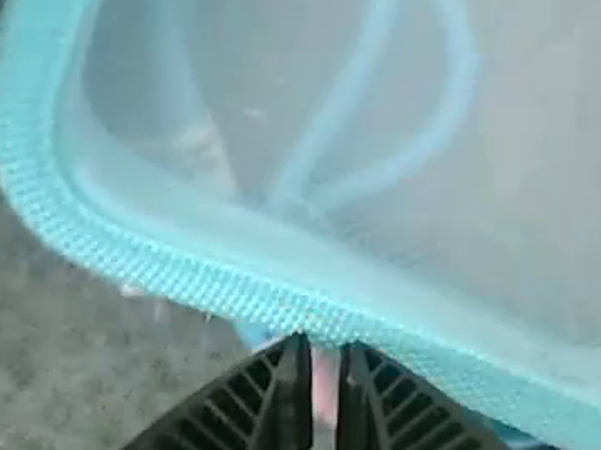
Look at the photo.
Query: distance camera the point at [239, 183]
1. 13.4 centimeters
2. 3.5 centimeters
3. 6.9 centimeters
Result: 1
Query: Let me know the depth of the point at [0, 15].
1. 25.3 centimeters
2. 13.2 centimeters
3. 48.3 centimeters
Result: 2
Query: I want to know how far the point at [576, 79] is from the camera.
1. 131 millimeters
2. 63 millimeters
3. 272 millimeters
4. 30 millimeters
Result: 1
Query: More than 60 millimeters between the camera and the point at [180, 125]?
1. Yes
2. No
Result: 1
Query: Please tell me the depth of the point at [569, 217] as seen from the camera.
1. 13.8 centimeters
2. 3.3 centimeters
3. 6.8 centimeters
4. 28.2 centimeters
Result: 1
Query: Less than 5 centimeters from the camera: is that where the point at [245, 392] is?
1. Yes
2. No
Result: 2
